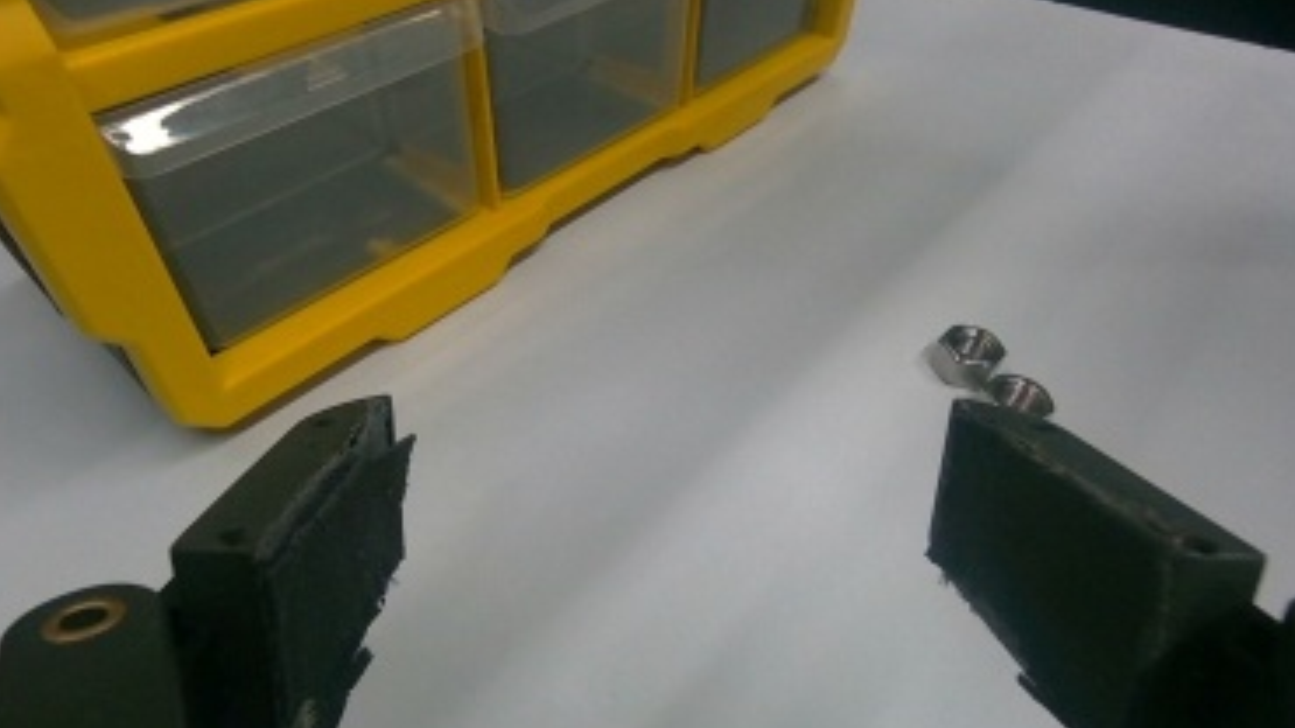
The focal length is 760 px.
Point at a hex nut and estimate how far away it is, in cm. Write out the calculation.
Position in the image: (964, 355)
Edge pixels: (944, 380), (991, 333)
Apparent size = sqrt((991 - 944)^2 + (380 - 333)^2) = 66 px
Physical size ≈ 2.3 cm
Depth = focal length * physical size / apparent size = 760 * 2.3 / 66 = 26.5 cm
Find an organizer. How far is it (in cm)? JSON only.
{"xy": [274, 162], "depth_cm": 22.1}
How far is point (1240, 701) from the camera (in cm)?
6.3
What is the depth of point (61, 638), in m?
0.059
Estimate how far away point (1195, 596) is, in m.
0.064
